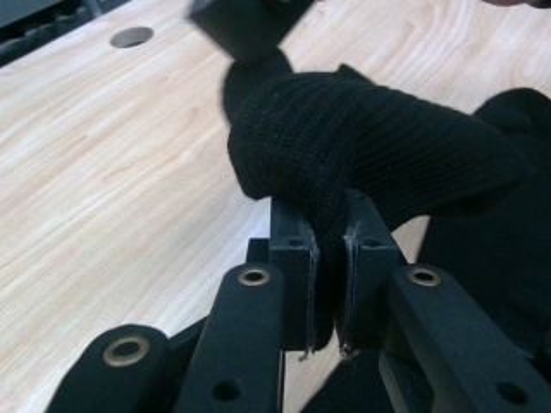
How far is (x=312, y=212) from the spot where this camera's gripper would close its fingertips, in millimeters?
22

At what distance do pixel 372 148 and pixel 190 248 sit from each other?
0.154 meters

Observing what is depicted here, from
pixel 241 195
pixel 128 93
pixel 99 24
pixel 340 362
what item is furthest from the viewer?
pixel 99 24

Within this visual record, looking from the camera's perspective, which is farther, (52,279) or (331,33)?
(331,33)

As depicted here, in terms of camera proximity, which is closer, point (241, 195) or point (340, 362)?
point (340, 362)

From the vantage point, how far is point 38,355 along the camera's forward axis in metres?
0.200

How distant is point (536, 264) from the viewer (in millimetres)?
195

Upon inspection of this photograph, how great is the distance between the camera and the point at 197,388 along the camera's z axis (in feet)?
0.162

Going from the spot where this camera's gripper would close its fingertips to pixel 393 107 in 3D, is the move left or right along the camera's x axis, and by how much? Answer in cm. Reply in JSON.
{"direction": "right", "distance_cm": 2.3}

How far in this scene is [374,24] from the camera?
1.289 feet

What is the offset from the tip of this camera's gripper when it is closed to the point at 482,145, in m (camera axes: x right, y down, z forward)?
(0.057, -0.028, 0.009)

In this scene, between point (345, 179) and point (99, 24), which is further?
point (99, 24)

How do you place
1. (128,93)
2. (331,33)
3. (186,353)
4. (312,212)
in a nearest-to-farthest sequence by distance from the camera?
(186,353) → (312,212) → (128,93) → (331,33)

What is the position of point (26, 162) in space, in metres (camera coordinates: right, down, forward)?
(-0.202, -0.036, 0.305)

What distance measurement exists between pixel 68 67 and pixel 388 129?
1.336 feet

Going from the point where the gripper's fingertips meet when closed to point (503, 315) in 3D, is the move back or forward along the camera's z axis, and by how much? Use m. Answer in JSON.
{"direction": "forward", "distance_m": 0.067}

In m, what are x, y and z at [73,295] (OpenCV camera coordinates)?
(-0.119, 0.052, 0.221)

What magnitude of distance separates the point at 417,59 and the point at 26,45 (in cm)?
195.9

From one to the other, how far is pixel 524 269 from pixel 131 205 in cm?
24.4

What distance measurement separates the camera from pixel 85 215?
0.261m

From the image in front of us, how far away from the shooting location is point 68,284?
22.6 cm

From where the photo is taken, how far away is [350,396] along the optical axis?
168mm

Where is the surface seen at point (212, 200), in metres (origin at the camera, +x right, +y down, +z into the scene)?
(-0.043, -0.004, 0.257)

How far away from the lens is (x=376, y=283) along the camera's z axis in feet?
0.260

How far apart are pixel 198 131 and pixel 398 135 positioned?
223 mm

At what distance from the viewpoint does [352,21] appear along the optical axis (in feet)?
1.323

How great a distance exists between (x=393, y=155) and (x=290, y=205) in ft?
0.128
